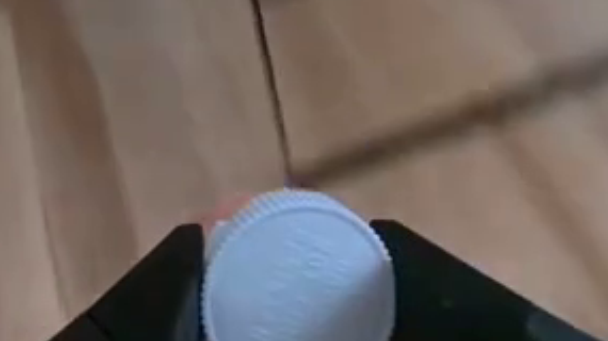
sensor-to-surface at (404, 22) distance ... 380 mm.
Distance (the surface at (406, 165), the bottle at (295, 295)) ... 251 mm.
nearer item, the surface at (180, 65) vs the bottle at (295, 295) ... The bottle at (295, 295).
